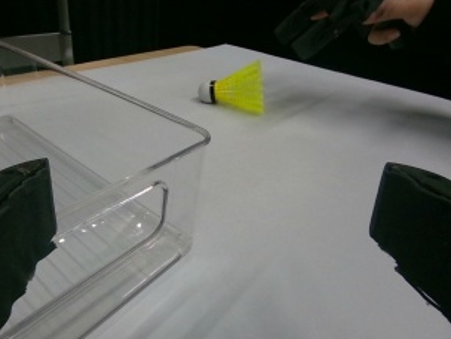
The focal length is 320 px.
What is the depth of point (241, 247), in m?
0.209
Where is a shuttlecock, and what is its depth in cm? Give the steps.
Position in the image: (236, 91)
Edge pixels: (201, 87), (261, 87)
Span in the image = 261 - 201 = 60 px
Real span ≈ 7.5 cm
Distance = focal length * real span / span in the image = 320 * 7.5 / 60 = 40.0 cm
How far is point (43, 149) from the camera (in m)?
0.290
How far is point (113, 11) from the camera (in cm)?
190.2
